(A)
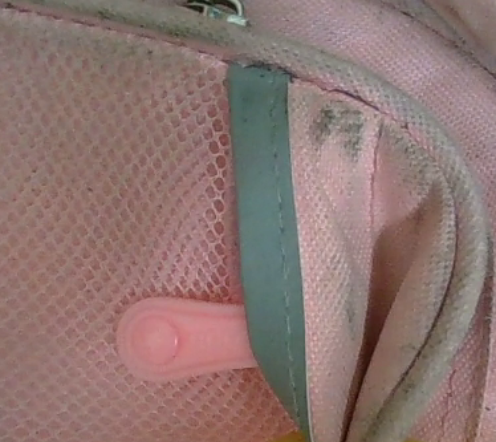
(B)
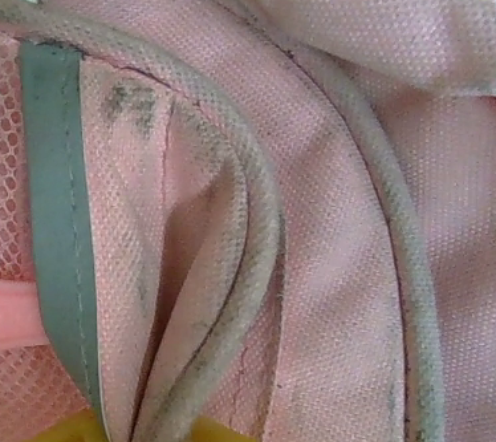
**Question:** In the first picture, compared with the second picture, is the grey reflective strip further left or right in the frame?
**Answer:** right

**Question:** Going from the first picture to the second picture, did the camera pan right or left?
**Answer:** right

